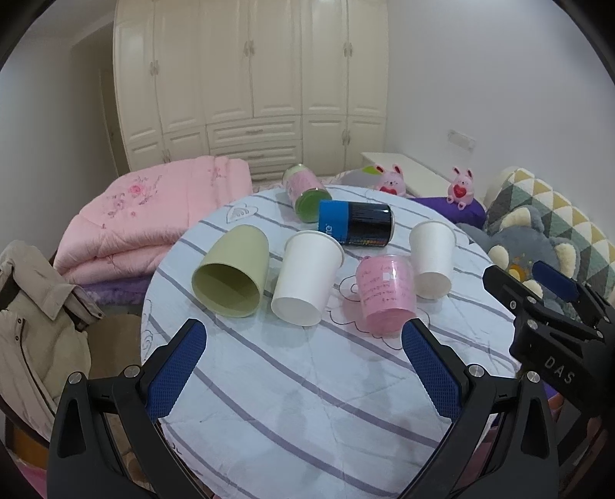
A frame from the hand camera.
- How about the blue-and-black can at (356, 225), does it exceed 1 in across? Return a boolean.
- True
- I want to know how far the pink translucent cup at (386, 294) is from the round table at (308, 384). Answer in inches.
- About 4.3 in
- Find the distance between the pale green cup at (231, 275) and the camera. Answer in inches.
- About 11.6 in
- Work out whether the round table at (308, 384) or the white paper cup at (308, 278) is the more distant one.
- The white paper cup
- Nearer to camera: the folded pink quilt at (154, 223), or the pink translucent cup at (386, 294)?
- The pink translucent cup
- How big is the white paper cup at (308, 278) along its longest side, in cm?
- About 10.3 cm
